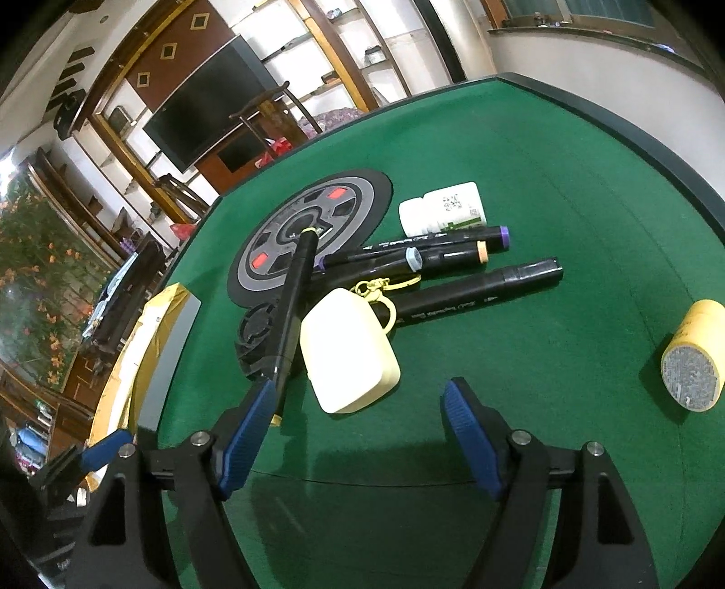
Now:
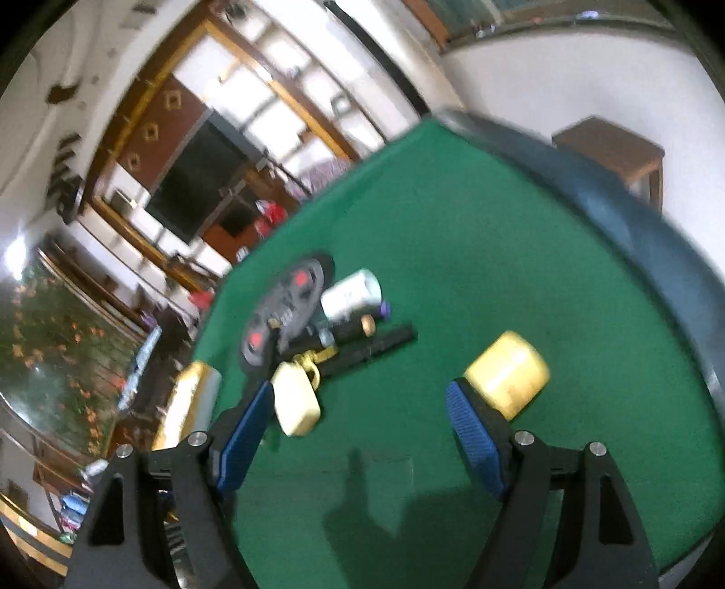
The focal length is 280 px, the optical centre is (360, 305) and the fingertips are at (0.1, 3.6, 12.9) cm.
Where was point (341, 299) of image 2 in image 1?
[438, 208]
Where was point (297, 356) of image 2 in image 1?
[362, 283]
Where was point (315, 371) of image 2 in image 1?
[390, 308]
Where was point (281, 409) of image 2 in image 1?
[327, 366]
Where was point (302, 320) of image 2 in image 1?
[341, 241]
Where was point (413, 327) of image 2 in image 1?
[555, 265]
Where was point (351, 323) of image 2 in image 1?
[450, 246]
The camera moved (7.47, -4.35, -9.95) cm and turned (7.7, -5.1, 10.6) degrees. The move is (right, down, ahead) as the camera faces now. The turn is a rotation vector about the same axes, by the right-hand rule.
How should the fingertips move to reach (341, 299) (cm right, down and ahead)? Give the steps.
Same point in image 1: (438, 208)
Lens distortion: small
Corrected for the turn = (438, 208) rotated by (-7.7, 5.1, -10.6) degrees = (446, 232)
Shift in x = 446 − 341 = 105 px
Pixels from centre = 446 − 360 = 86 px
Depth = (focal length × move right − pixels from centre × move ahead) / shift = (280 × 7.47 − 86 × (-9.95)) / 105 = (2091.6 − (-855.7)) / 105 = 2947.3 / 105 = 28.1 cm
Right of the camera = (x − centre x) × depth / focal length = (341 − 360) × 28.1 / 280 = -1.9 cm
Down from the camera = (y − centre y) × depth / focal length = (299 − 305) × 28.1 / 280 = -0.6 cm
From the fingertips = (right, down, depth) − fingertips = (-1.9, -0.6, 28.1) − (0.1, 3.6, 12.9) = (-2.0, -4.2, 15.2) cm
Is that point where the fingertips would close? no
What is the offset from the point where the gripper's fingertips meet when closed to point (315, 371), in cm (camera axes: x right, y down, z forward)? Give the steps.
Same point in image 1: (390, 308)
Lens distortion: small
Corrected for the turn = (390, 308) rotated by (-7.7, 5.1, -10.6) degrees = (419, 338)
Shift in x = 419 − 315 = 104 px
Pixels from centre = 419 − 360 = 59 px
Depth = (focal length × move right − pixels from centre × move ahead) / shift = (280 × 7.47 − 59 × (-9.95)) / 104 = (2091.6 − (-587.05)) / 104 = 2678.65 / 104 = 25.8 cm
Right of the camera ≈ -4.3 cm
Down from the camera ≈ 6.3 cm
From the fingertips = (right, down, depth) − fingertips = (-4.3, 6.3, 25.8) − (0.1, 3.6, 12.9) = (-4.4, 2.7, 12.9) cm
Is that point where the fingertips would close? no
